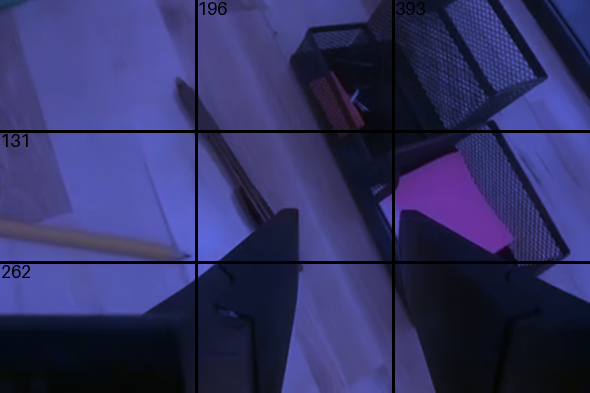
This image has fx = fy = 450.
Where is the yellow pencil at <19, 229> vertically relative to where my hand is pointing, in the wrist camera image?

5.8 centimeters down in the wrist view.

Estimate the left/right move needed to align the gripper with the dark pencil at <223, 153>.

6.4 centimeters left to line up with the dark pencil at <223, 153>.

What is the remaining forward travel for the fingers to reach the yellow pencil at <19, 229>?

The yellow pencil at <19, 229>: 9.5 centimeters.

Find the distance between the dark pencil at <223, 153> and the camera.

I'd say 28.0 centimeters.

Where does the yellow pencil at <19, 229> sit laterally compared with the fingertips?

That's 15.4 centimeters left.

